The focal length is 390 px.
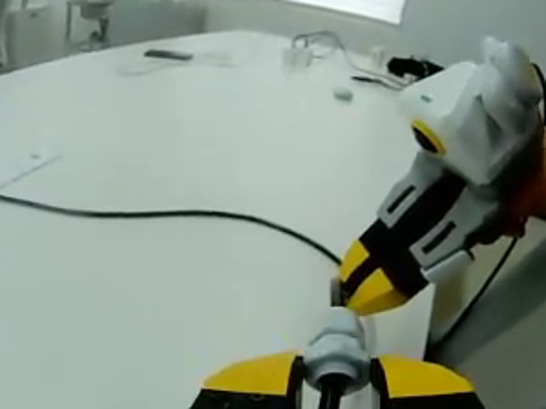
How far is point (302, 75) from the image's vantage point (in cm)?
123.9

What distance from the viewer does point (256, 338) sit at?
33.5 centimetres

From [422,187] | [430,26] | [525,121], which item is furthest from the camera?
[430,26]

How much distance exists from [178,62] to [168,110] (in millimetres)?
469

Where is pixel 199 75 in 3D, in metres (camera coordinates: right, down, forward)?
(-0.220, -0.367, 1.065)

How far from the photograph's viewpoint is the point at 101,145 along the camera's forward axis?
0.612 metres

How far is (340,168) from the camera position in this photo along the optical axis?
0.656 meters

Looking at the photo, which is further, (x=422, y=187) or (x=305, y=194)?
(x=305, y=194)

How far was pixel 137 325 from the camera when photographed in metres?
0.326

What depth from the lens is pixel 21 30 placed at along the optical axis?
266.4 cm

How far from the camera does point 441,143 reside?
0.661 feet

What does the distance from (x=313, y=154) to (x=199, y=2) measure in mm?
2493

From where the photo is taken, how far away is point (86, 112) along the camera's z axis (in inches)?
28.71

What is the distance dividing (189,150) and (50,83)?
0.565 meters

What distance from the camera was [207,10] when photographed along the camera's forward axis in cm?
262.1

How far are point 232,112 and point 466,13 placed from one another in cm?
177.3

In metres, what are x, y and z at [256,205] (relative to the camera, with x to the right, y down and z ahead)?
(-0.022, 0.001, 0.524)

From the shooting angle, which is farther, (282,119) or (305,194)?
(282,119)

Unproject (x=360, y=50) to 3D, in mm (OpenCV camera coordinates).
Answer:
(536, -980, 2264)

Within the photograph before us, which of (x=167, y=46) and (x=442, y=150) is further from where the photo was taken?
(x=167, y=46)

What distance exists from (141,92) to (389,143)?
599 millimetres

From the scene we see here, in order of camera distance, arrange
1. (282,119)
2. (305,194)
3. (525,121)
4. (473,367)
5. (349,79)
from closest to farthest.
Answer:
1. (525,121)
2. (473,367)
3. (305,194)
4. (282,119)
5. (349,79)

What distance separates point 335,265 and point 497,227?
0.791 feet
